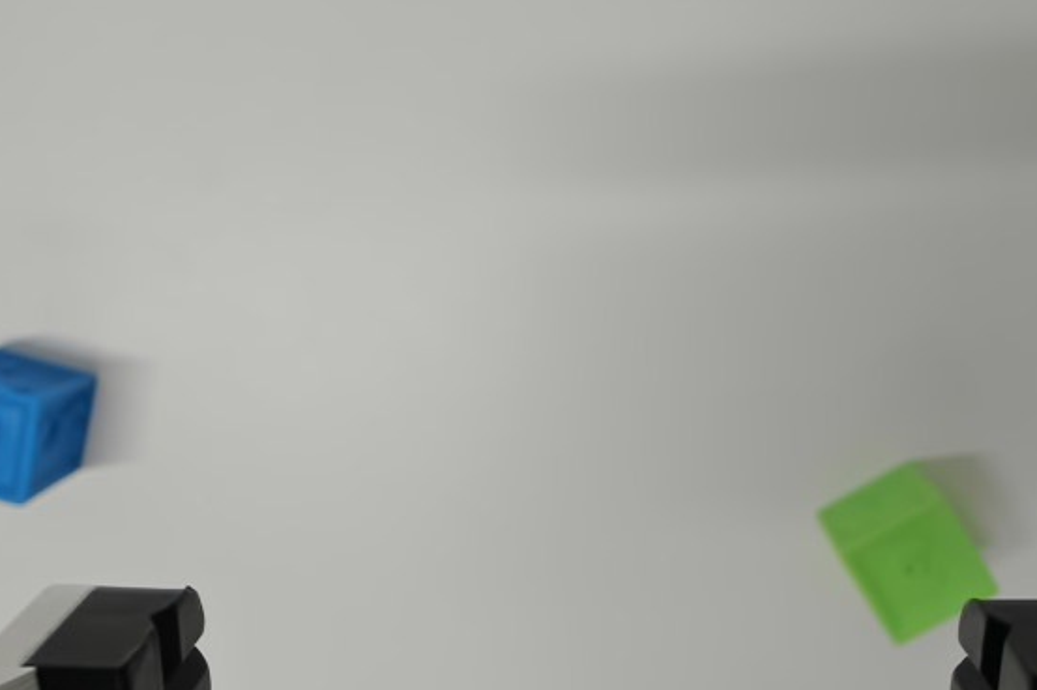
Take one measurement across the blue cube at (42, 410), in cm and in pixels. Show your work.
True size ~ 6.7 cm
Opposite edges: (42, 359), (42, 490)
Size in pixels = 490 - 359 = 131 px
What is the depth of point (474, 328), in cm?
47.1
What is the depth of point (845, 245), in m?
0.46
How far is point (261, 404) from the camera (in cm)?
48.2
